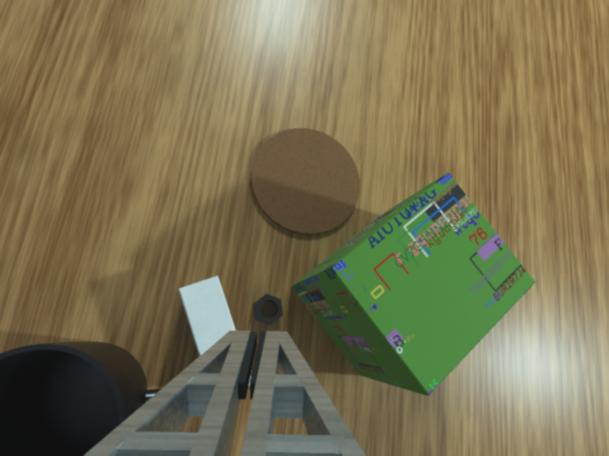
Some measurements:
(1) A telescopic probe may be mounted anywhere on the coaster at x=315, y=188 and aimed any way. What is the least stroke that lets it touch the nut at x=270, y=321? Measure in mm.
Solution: about 52mm
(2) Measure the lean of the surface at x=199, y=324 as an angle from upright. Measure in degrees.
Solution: about 90°
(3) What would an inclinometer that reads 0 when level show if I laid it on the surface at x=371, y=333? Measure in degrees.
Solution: about 90°
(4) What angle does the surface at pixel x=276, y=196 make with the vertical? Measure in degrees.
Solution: about 90°
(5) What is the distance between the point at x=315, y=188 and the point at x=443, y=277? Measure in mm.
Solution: about 134mm
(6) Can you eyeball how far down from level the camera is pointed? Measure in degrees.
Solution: about 71°
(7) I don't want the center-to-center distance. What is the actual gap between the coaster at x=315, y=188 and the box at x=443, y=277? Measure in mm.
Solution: about 15mm
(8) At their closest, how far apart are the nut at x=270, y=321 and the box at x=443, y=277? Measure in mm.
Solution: about 14mm
